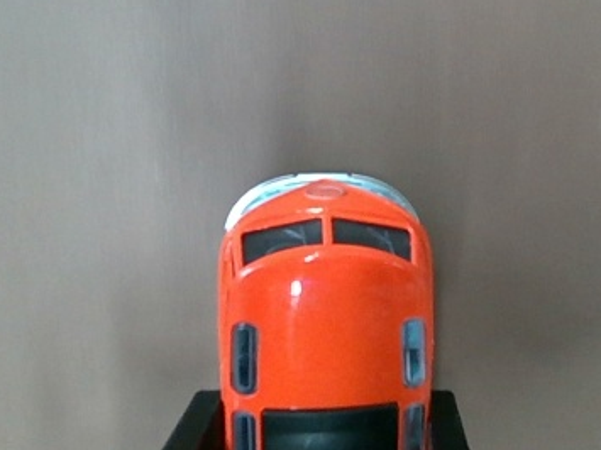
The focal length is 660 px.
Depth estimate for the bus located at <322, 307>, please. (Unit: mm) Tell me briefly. Maybe 133 mm.
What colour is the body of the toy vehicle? Bright orange-red
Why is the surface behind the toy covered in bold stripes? It isn't striped; it's plain grey.
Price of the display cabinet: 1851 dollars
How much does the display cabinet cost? 1851 dollars
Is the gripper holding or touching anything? It appears to have the toy vehicle between its black fingers at the bottom of the photo.
